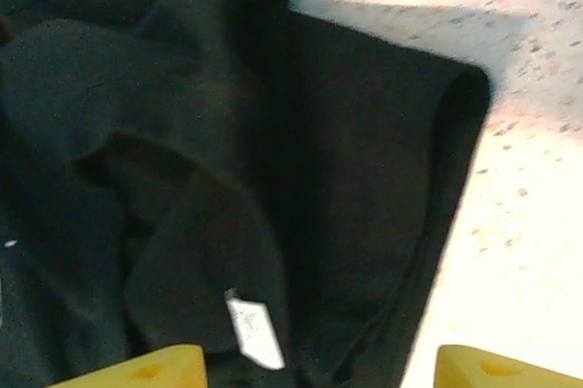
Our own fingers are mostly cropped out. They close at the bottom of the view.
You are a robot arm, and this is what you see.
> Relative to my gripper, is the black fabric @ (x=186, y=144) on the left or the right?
Left
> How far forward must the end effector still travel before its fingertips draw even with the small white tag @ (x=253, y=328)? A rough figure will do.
7cm
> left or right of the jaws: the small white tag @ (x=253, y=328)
Left
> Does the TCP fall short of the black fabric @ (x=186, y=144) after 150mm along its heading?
No
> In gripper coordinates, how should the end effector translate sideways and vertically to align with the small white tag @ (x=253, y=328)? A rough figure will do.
2cm left; 6cm down
